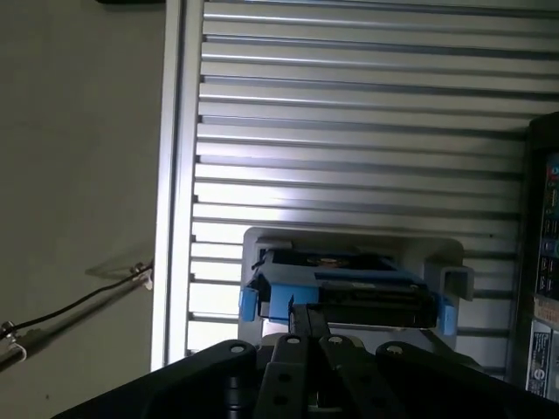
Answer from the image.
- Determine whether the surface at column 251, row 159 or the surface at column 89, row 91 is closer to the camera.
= surface at column 251, row 159
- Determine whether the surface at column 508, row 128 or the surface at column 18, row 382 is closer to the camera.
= surface at column 508, row 128
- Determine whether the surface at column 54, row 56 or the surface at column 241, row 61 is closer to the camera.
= surface at column 241, row 61
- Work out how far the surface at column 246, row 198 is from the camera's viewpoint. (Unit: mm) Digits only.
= 347
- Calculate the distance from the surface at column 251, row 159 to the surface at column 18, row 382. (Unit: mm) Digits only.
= 1368
